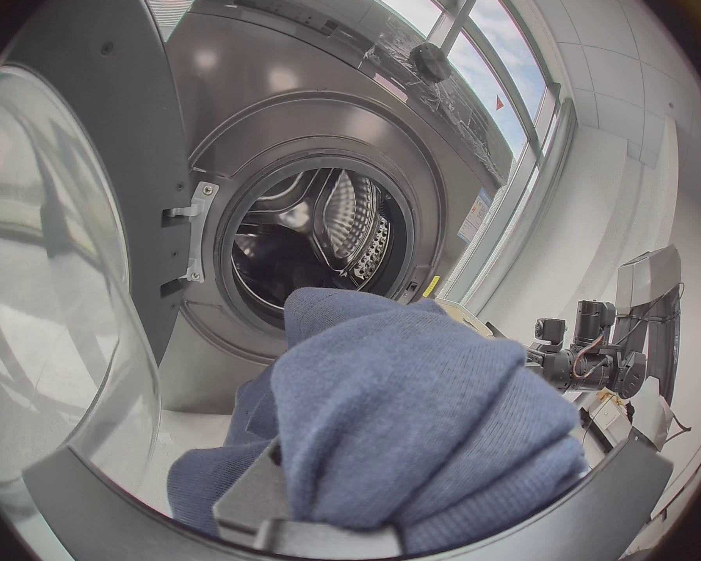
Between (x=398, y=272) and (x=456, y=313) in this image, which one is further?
(x=456, y=313)

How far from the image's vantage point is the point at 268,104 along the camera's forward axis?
0.535 ft

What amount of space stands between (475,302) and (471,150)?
6.854 ft

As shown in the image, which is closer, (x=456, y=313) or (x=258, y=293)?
(x=258, y=293)

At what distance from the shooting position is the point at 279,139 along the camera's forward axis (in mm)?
192

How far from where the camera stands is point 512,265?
72.73 inches

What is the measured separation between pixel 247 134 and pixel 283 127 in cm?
4.0

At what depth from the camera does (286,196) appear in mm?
479

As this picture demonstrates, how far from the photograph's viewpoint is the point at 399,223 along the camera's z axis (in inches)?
13.05

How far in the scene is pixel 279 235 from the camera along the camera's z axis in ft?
1.717

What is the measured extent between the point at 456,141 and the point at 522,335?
2468 mm

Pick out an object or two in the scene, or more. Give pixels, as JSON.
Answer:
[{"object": "cloth", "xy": [407, 424]}]

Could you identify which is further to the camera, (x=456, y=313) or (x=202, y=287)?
(x=456, y=313)

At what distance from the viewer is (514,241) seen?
5.599 feet

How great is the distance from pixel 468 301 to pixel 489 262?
46.5cm

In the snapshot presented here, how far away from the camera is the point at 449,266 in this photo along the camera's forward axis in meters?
0.421

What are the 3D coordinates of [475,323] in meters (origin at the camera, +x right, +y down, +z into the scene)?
(0.629, 0.210, 0.916)

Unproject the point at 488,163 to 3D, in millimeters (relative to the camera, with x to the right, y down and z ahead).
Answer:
(258, -217, 304)
